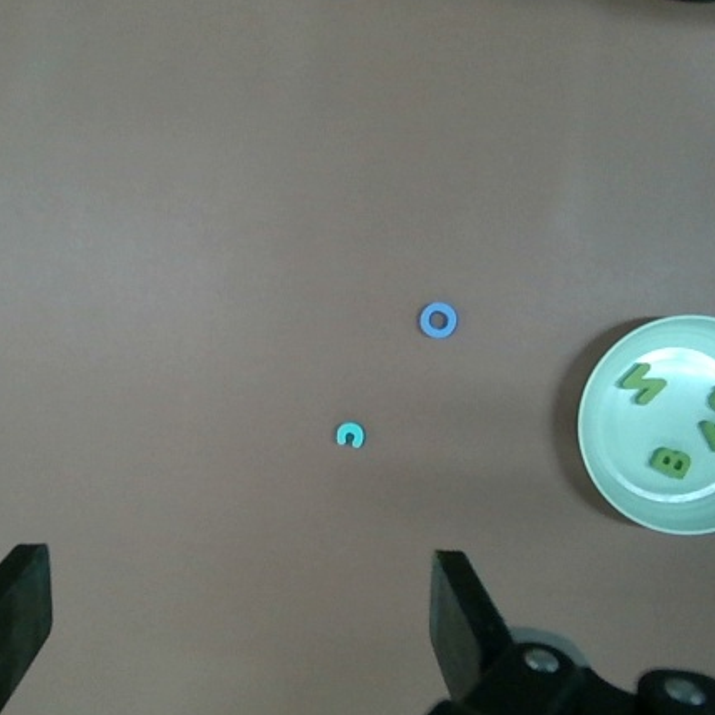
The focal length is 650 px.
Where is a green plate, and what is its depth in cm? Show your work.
Pixel: (709, 488)
Opposite edges: (689, 316), (689, 533)
Span in pixels = 533 − 316 = 217 px
Physical span ≈ 19.6 cm
Distance = focal length × physical span / span in pixels = 650 × 19.6 / 217 = 58.7 cm
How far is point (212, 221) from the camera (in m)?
0.612
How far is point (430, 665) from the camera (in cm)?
61.3
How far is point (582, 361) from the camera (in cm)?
60.4
